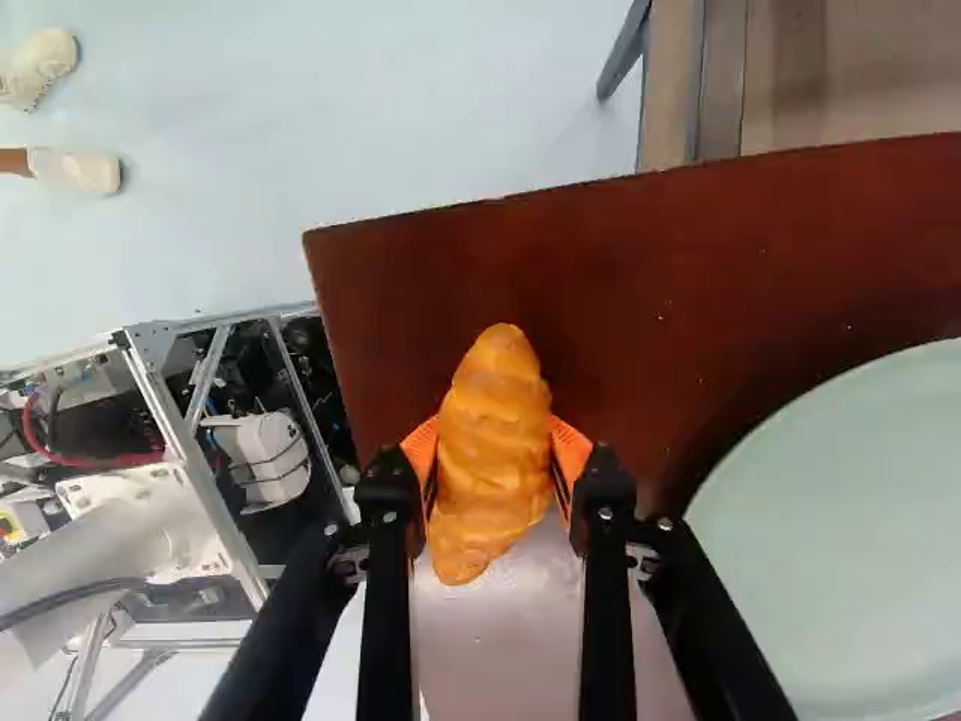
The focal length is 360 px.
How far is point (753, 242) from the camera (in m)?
0.16
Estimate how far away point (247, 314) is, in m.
0.62
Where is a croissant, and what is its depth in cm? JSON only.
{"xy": [496, 409], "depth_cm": 15.5}
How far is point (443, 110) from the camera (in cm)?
77.5
